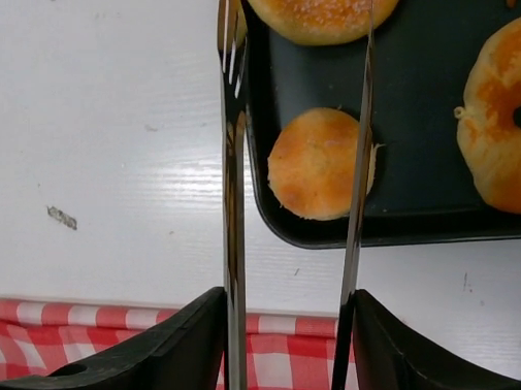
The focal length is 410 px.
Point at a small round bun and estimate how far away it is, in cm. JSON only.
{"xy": [318, 163], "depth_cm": 23.7}
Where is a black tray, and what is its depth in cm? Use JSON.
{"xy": [429, 212], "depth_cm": 26.5}
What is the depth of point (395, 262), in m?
0.278
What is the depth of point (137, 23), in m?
0.284
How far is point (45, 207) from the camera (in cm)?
33.9
